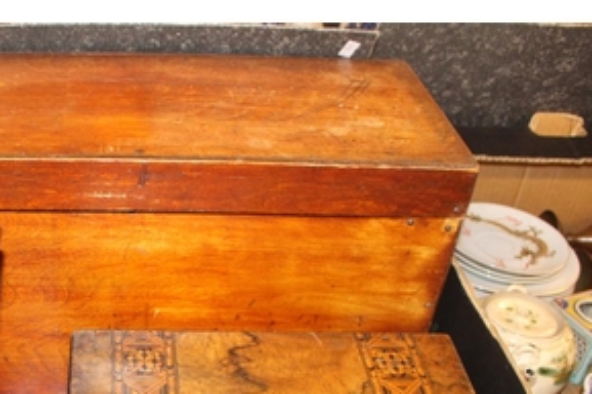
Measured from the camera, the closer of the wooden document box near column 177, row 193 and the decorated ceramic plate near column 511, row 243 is the wooden document box.
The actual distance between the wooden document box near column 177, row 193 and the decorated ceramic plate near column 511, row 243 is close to 32 cm.
